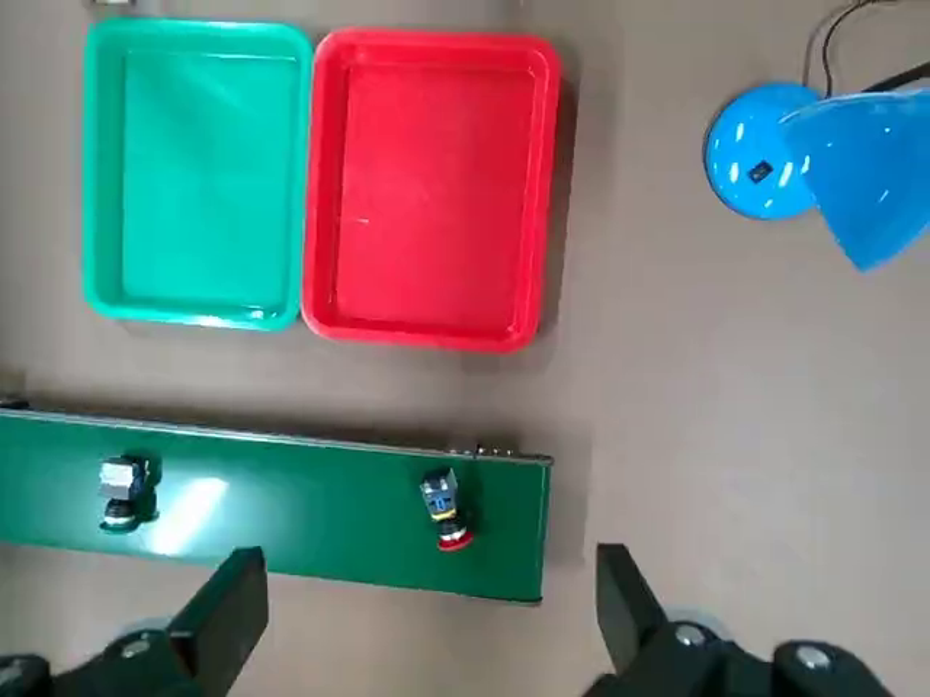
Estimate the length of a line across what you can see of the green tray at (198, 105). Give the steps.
True size ≈ 25.1 cm
Opposite edges: (85, 168), (304, 178)
Apparent size = √((304 - 85)² + (178 - 168)²) = 219 px
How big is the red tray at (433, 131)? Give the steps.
True size ≈ 32.8 cm
Opposite edges: (416, 344), (440, 33)
Apparent size = √((440 - 416)² + (344 - 33)²) = 312 px
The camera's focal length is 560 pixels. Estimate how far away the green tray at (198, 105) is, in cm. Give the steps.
Depth = focal length × true size / apparent size = 560 × 25.1 / 219 = 64.2 cm
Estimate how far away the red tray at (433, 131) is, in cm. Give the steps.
Depth = focal length × true size / apparent size = 560 × 32.8 / 312 = 58.9 cm
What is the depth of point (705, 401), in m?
0.63
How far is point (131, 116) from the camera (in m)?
0.65
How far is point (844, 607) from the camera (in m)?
0.64
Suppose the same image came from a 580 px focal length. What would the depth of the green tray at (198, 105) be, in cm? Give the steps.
Depth = focal length × true size / apparent size = 580 × 25.1 / 219 = 66.5 cm
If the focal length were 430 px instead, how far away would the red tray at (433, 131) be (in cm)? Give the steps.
Depth = focal length × true size / apparent size = 430 × 32.8 / 312 = 45.2 cm
